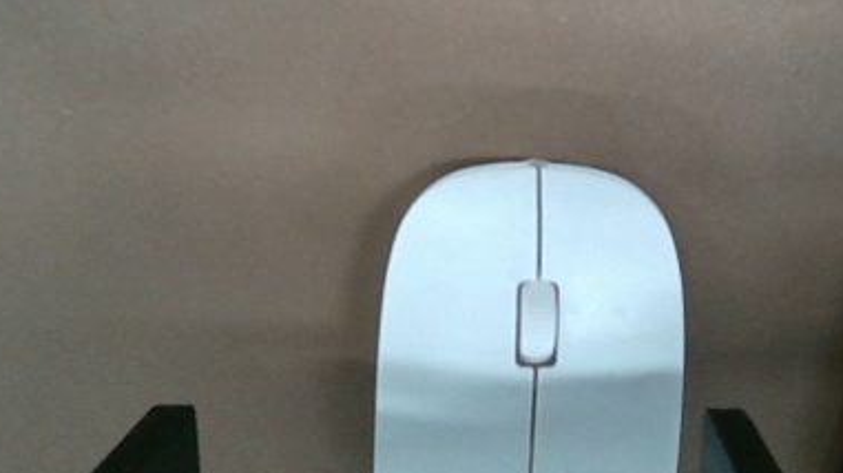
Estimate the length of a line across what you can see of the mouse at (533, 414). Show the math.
True size ≈ 5.6 cm
Opposite edges: (377, 409), (680, 419)
Size in pixels = √((680 - 377)² + (419 - 409)²) = 303 px
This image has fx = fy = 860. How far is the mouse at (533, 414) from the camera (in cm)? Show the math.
Distance from the camera = focal length × true size / size in pixels = 860 × 5.6 / 303 = 15.9 cm
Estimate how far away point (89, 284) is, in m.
0.168
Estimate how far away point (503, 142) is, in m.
0.168
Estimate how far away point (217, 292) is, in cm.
17.0
